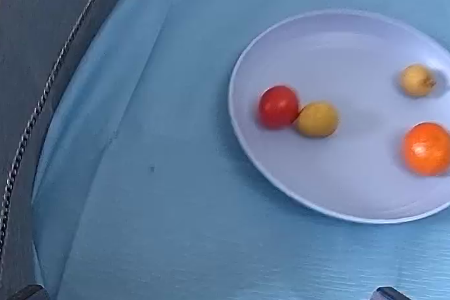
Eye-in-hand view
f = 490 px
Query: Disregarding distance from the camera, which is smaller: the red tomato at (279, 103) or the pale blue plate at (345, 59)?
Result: the red tomato
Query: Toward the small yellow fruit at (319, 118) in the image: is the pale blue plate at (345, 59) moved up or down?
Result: down
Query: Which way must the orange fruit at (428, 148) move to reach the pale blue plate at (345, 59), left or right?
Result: left
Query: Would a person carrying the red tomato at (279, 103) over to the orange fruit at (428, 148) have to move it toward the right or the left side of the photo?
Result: right
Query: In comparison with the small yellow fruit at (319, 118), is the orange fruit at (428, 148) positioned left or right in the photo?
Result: right
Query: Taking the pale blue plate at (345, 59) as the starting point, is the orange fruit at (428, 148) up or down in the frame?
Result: down
